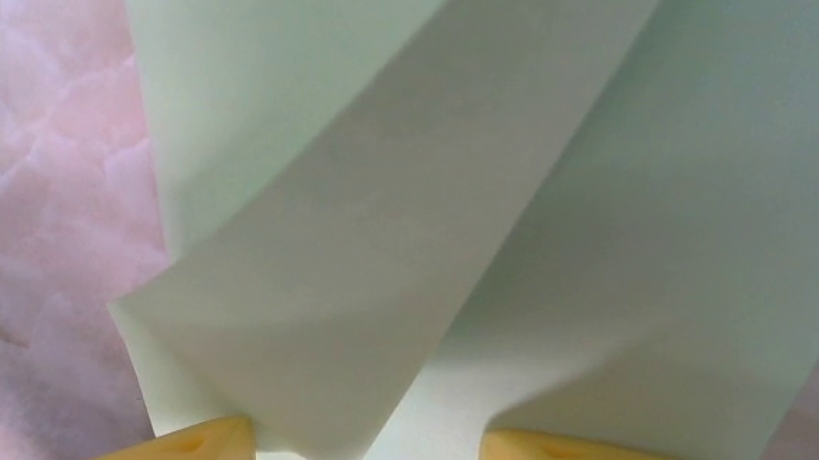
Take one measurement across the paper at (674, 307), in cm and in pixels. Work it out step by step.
True span ≈ 3.6 cm
Edges: (529, 208), (796, 390)
Span in pixels = sqrt((796 - 529)^2 + (390 - 208)^2) = 323 px
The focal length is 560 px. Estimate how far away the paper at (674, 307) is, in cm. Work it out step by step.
Depth = focal length * true span / span in pixels = 560 * 3.6 / 323 = 6.2 cm
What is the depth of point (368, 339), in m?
0.086
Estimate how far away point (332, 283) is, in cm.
8.4
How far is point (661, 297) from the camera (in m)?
0.066
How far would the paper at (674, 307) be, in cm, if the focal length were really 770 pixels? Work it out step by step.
Depth = focal length * true span / span in pixels = 770 * 3.6 / 323 = 8.6 cm
